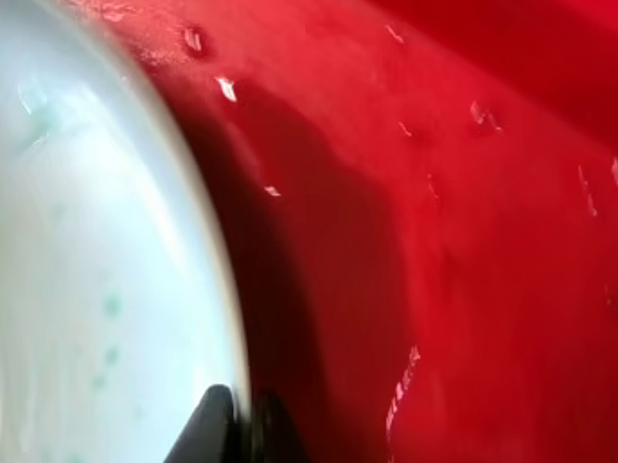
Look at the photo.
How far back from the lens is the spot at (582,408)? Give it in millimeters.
Its depth is about 104 millimeters.
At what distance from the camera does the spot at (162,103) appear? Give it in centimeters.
Close to 10.7 centimeters.
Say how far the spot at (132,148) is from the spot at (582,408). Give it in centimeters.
About 9.0 centimeters.
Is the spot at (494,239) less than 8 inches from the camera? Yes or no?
Yes
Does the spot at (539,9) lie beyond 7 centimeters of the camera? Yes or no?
Yes
